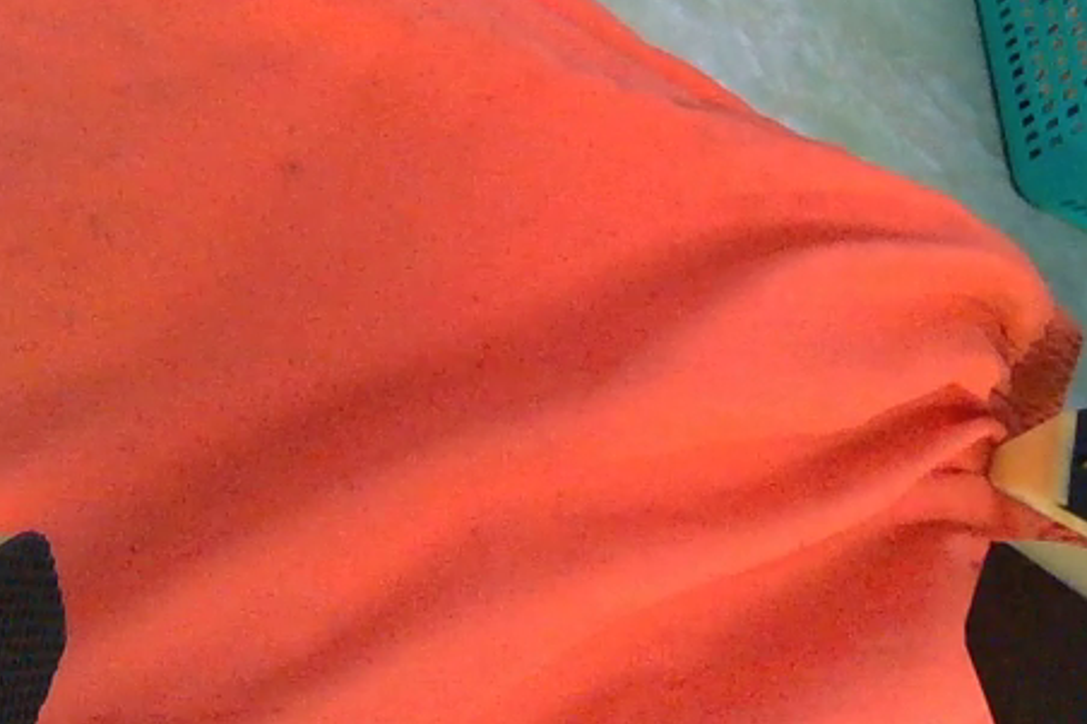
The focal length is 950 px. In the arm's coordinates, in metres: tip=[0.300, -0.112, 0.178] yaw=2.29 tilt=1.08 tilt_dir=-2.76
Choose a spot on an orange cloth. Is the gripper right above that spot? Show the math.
Orange cloth: at (496, 424)
Going straight down, the gripper lands at: (162, 620)
Error right in the picture ≈ 0.078 m
Error up in the picture ≈ 0.054 m
Picture right, in the arm's axes = (cos(yaw), sin(yaw)) = (cos(2.29), sin(2.29)) = (-0.659, 0.752)
Picture up, in the arm's axes = (-sin(yaw), cos(yaw)) = (-0.752, -0.659)
Move = error right × picture right + error up × picture up = 0.078 × (-0.659, 0.752) + 0.054 × (-0.752, -0.659) = (-0.092, 0.023) m
Goal = tip + move = (0.300, -0.112) + (-0.092, 0.023) = (0.208, -0.089) m
Length of the move = √((-0.092)² + 0.023²) = 0.095 m
Lined up (within 0.02 m)? 0.095 ≥ 0.02, so no
